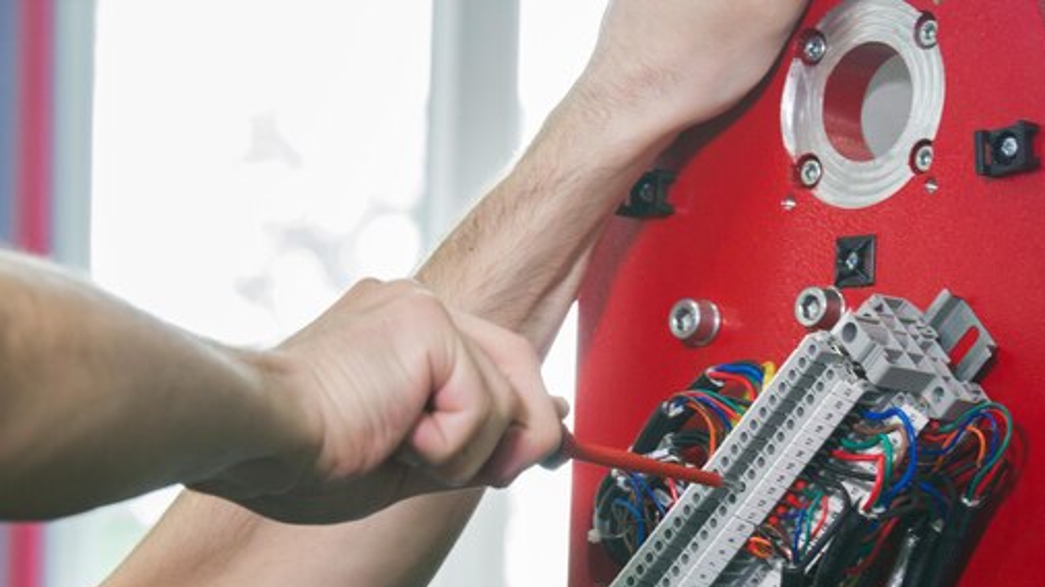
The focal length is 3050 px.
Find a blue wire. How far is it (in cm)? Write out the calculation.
Location: (909, 449)
Opposite edges: (893, 408), (903, 490)
Size in the image = √((903 - 893)² + (490 - 408)²) = 83 px
Actual size ≈ 3.3 cm
Depth = focal length × actual size / size in the image = 3050 × 3.3 / 83 = 121.3 cm
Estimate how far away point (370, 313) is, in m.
1.01
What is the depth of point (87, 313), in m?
0.90
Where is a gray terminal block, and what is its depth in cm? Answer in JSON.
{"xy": [758, 470], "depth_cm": 123.0}
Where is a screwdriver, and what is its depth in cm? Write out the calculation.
Location: (628, 461)
Opposite edges: (558, 449), (721, 480)
Size in the image = √((721 - 558)² + (480 - 449)²) = 166 px
Actual size ≈ 6.0 cm
Depth = focal length × actual size / size in the image = 3050 × 6.0 / 166 = 110.2 cm
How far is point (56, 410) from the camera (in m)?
0.89
